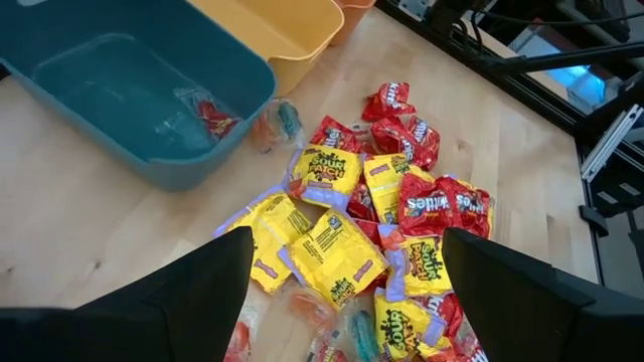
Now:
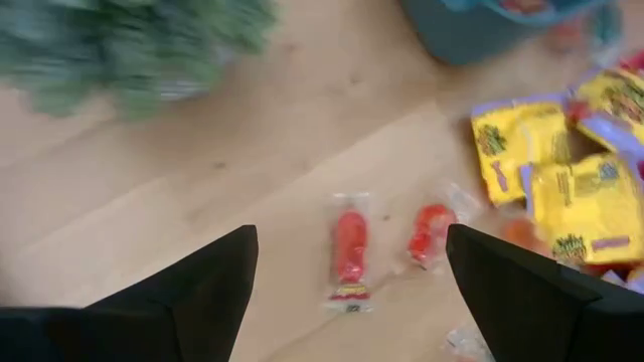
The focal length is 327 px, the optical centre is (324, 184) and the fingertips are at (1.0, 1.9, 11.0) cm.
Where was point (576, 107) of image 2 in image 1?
[295, 185]
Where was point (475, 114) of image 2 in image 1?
[219, 234]
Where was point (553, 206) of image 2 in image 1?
[314, 267]
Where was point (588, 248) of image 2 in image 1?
[353, 282]
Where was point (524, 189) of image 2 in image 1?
[289, 267]
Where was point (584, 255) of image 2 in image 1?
[353, 289]
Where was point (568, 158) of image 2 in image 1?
[309, 224]
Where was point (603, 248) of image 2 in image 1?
[362, 276]
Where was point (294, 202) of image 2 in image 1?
out of view
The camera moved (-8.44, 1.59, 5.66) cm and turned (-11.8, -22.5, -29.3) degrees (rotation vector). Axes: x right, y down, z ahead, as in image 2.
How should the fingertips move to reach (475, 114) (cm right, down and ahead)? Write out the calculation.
Match in image 1: (219, 234)
Lens distortion: small
Corrected for the turn = (219, 234) rotated by (11.8, 22.5, 29.3) degrees = (352, 144)
Disparity in x = 352 − 475 = -123 px
Pixels from centre = 352 − 324 = 28 px
Depth = (focal length × move right − pixels from centre × move ahead) ÷ disparity = (327 × (-8.44) − 28 × 5.66) ÷ (-123) = (-2759.88 − 158.48) ÷ (-123) = -2918.36 ÷ (-123) = 23.7 cm
Right of the camera = (x − centre x) × depth ÷ focal length = (475 − 324) × 23.7 ÷ 327 = 10.9 cm
Down from the camera = (y − centre y) × depth ÷ focal length = (114 − 184) × 23.7 ÷ 327 = -5.1 cm
From the fingertips = (right, down, depth) − fingertips = (10.9, -5.1, 23.7) − (1.0, 1.9, 11.0) = (9.9, -7.0, 12.7) cm
Between the fingers? no
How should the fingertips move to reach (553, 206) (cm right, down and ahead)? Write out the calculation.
Match in image 1: (314, 267)
Lens distortion: small
Corrected for the turn = (314, 267) rotated by (11.8, 22.5, 29.3) degrees = (416, 219)
Disparity in x = 416 − 553 = -137 px
Pixels from centre = 416 − 324 = 92 px
Depth = (focal length × move right − pixels from centre × move ahead) ÷ disparity = (327 × (-8.44) − 92 × 5.66) ÷ (-137) = (-2759.88 − 520.72) ÷ (-137) = -3280.6 ÷ (-137) = 23.9 cm
Right of the camera ≈ 16.9 cm
Down from the camera ≈ 1.6 cm
From the fingertips = (right, down, depth) − fingertips = (16.9, 1.6, 23.9) − (1.0, 1.9, 11.0) = (15.9, -0.3, 12.9) cm
Between the fingers? no
